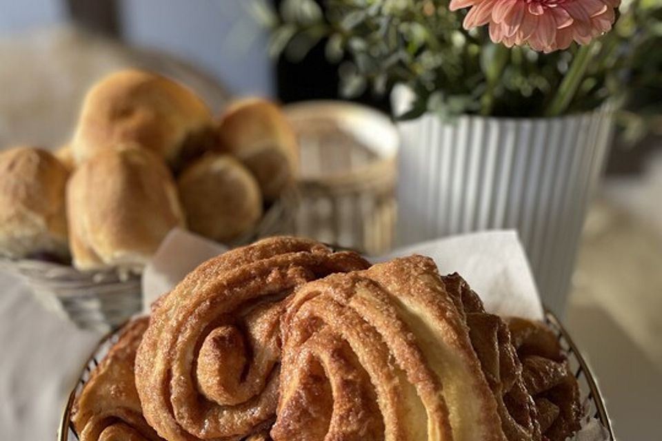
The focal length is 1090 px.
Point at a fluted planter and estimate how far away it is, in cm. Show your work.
Pixel: (504, 182)
Edges: (400, 163), (589, 198)
Size in pixels = √((589 - 400)² + (198 - 163)²) = 192 px
Real size ≈ 13.0 cm
Distance from the camera = focal length × real size / size in pixels = 1090 × 13.0 / 192 = 73.8 cm
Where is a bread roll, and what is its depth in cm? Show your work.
Pixel: (142, 118)
Edges: (81, 115), (211, 120)
Size in pixels = √((211 - 81)² + (120 - 115)²) = 130 px
Real size ≈ 9.3 cm
Distance from the camera = focal length × real size / size in pixels = 1090 × 9.3 / 130 = 78.0 cm
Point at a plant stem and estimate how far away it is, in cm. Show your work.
Pixel: (571, 82)
Edges: (552, 116), (591, 44)
Size in pixels = √((591 - 552)² + (116 - 44)²) = 82 px
Real size ≈ 5.0 cm
Distance from the camera = focal length × real size / size in pixels = 1090 × 5.0 / 82 = 66.5 cm
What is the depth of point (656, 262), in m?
0.899
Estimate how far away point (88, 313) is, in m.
0.747
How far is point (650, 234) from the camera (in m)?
0.937
